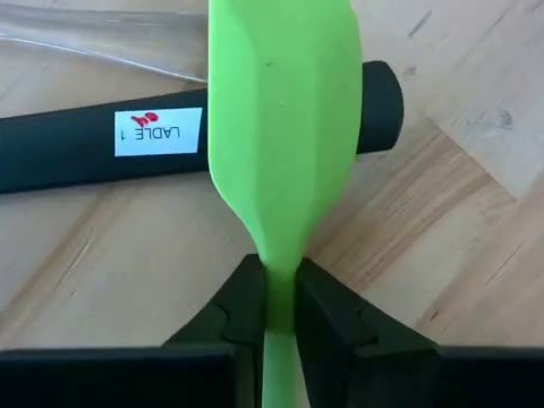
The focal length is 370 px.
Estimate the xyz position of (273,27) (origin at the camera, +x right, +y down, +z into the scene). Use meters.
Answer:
(0.000, -0.038, 0.079)

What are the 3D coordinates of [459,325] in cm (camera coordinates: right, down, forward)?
(5.2, 3.4, 10.6)

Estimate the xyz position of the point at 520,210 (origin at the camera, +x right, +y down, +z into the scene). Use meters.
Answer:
(0.068, 0.002, 0.105)

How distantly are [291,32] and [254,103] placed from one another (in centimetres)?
1.7

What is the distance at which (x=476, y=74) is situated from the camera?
0.101 meters

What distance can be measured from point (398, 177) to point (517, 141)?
0.112ft

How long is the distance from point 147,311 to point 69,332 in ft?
0.071

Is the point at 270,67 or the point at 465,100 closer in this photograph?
the point at 270,67

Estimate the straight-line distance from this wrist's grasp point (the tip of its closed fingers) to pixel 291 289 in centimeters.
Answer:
2.0

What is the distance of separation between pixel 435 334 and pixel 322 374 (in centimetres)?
4.8

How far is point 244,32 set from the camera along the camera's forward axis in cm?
7.8

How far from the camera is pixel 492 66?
101mm

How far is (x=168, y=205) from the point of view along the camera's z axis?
9.4 centimetres

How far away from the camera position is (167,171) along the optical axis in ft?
0.292

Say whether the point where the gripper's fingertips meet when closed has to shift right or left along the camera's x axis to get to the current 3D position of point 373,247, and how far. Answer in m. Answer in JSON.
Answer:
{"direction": "right", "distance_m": 0.025}

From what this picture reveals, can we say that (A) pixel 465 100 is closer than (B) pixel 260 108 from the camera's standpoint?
No

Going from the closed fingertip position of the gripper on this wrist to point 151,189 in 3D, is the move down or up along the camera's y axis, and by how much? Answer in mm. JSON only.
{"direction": "up", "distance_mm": 24}

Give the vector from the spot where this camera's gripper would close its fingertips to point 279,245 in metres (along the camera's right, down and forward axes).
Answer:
(0.000, -0.010, -0.022)

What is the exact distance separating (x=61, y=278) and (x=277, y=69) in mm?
75

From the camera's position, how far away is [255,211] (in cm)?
8.5

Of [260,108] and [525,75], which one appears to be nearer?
[260,108]

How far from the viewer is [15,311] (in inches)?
3.59

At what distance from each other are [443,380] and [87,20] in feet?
0.335

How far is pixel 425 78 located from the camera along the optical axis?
99 mm

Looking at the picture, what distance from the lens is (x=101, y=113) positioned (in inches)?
3.33
